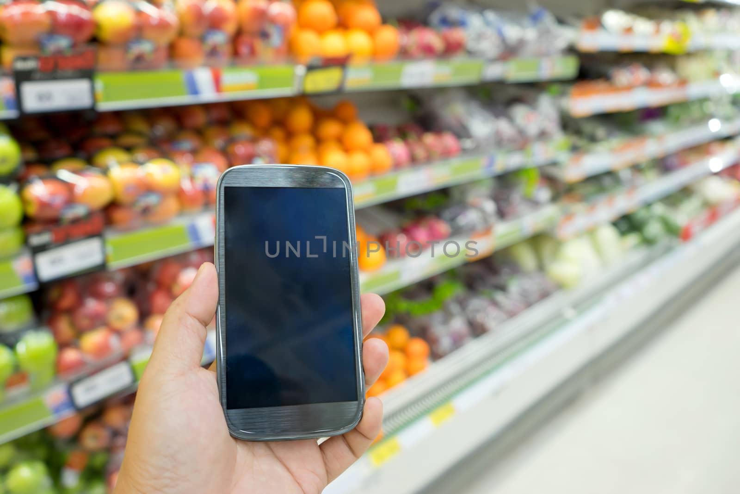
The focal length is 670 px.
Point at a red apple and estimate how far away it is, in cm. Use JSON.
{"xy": [45, 197], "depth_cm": 88.0}
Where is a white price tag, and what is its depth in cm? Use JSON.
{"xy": [56, 96], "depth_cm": 83.3}
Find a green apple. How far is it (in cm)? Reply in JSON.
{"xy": [37, 357], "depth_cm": 92.5}
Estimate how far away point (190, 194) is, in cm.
102.4
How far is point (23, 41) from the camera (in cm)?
83.4
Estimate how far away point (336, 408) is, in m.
0.77
